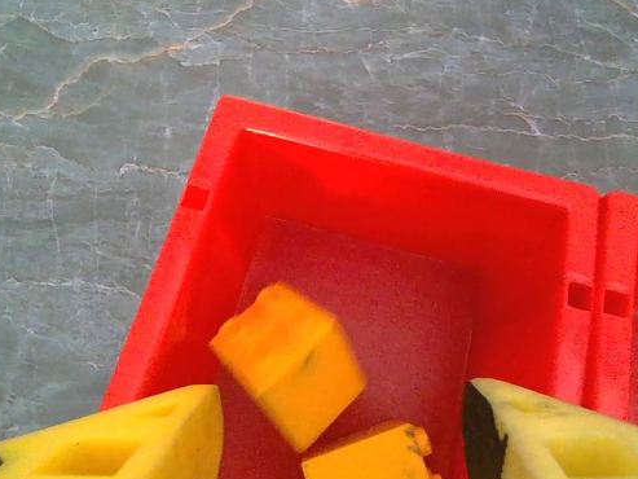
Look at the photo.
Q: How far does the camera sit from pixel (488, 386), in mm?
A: approx. 86 millimeters
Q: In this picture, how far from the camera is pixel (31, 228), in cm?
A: approx. 22.4 centimeters
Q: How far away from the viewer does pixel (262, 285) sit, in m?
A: approx. 0.214 meters
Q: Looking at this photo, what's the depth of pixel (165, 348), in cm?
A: approx. 13.7 centimeters
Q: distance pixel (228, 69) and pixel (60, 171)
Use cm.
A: approx. 9.2 centimeters
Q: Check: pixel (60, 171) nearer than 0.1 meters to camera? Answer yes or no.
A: no
